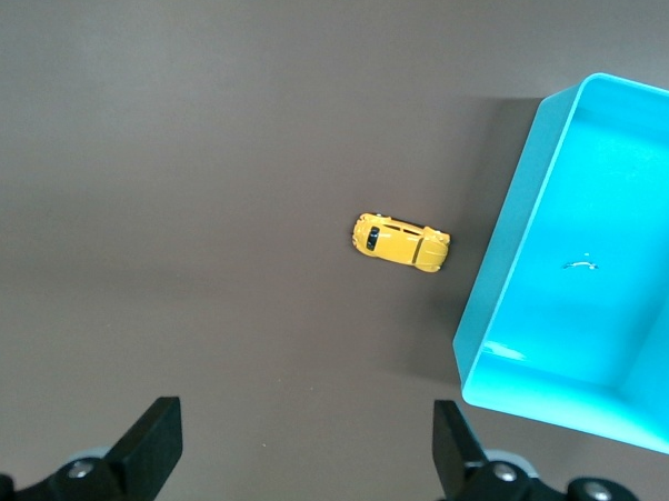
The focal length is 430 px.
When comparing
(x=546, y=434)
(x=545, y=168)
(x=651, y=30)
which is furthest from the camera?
(x=546, y=434)

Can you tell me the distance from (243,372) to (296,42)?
0.391m

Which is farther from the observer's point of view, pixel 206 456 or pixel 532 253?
pixel 206 456

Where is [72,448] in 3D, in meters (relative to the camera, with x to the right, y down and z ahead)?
(-0.363, 0.275, 0.593)

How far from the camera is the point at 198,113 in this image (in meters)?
0.461

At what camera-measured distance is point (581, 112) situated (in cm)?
43.8

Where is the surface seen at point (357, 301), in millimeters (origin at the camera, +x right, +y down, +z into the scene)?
(27, 61, 513)

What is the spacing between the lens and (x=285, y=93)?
1.481 ft

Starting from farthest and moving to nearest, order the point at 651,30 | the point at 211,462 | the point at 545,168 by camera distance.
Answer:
the point at 211,462, the point at 651,30, the point at 545,168

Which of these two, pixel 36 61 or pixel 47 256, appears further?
pixel 47 256

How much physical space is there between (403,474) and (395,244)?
0.336 metres

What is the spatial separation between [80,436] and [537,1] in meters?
0.759

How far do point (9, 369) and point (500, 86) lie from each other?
690mm

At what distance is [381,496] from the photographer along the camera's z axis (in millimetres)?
591

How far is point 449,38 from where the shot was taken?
42.9cm

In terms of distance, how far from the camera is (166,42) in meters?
0.443

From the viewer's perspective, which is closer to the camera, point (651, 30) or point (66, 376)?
point (651, 30)

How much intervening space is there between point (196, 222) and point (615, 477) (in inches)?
24.93

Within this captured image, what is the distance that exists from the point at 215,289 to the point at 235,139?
0.178 m

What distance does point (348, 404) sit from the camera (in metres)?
0.553

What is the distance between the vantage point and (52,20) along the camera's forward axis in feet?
1.453

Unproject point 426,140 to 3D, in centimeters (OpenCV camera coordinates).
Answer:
(9.8, -11.7, 45.8)

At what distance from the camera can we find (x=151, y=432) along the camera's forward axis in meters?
0.126
